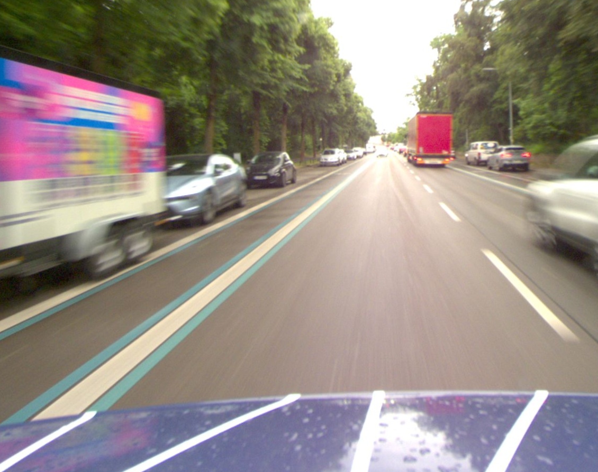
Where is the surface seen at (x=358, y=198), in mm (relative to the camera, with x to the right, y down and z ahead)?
(1988, -1208, 15452)

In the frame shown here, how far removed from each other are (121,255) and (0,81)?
8.62 feet

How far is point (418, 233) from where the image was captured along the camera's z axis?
902 cm

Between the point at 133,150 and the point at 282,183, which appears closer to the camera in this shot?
the point at 133,150

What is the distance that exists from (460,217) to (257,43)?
12488 millimetres

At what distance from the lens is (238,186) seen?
13283 mm

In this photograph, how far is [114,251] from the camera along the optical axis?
6.87 meters

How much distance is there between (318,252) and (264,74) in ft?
66.4

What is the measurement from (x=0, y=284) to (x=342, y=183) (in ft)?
57.9

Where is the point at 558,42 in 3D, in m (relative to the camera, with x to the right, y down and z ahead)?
(12.49, -9.14, 20.35)

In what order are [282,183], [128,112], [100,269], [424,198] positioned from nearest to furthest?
[100,269]
[128,112]
[424,198]
[282,183]

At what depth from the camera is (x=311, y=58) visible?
34704 mm

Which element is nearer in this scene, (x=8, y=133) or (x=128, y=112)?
(x=8, y=133)

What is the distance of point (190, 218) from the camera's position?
1039cm

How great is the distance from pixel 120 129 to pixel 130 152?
15.6 inches

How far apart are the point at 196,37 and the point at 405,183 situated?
33.4 ft

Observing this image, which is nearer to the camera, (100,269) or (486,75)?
(100,269)

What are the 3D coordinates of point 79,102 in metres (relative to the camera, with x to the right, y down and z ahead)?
(-2.68, -1.71, 6.39)

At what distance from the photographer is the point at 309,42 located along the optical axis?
3598 cm

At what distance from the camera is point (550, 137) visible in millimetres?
30905

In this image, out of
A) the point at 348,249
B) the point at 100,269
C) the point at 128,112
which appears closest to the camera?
the point at 100,269

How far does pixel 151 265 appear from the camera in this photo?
799cm

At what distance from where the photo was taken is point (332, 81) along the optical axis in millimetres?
33581
